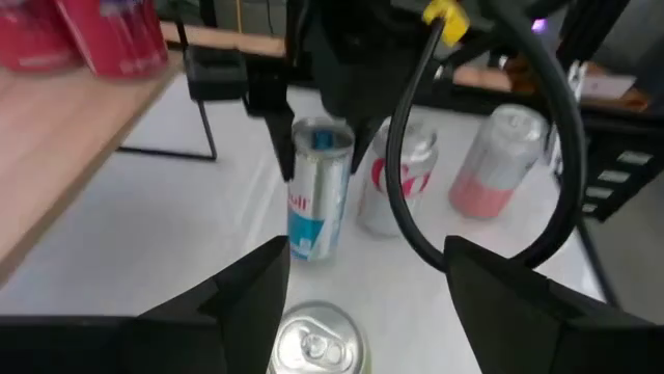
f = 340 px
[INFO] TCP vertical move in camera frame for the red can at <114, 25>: up
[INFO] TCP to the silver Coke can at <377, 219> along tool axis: 23.2 centimeters
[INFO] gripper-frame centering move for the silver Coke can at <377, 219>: 3.4 centimeters to the right and 9.7 centimeters down
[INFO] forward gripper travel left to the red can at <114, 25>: 17.9 centimeters
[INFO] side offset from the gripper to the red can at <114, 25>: 17.6 centimeters to the left
